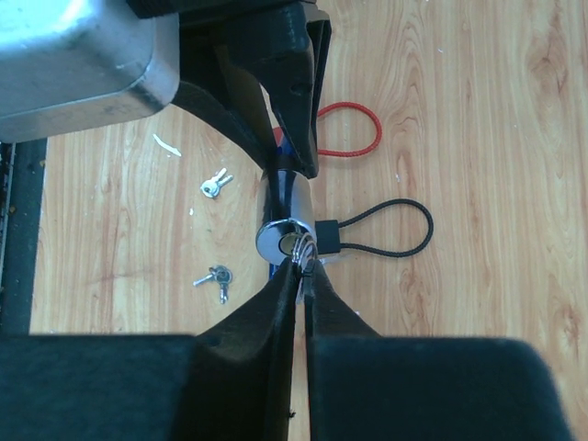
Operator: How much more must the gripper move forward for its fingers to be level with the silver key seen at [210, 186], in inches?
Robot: roughly 7.8 inches
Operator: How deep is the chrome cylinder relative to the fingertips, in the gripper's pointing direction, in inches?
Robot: roughly 0.6 inches
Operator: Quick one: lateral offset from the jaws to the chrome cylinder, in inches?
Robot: left: 0.3 inches
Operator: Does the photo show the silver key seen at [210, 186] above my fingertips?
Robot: yes
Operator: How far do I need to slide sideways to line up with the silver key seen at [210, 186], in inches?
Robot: left: 4.1 inches
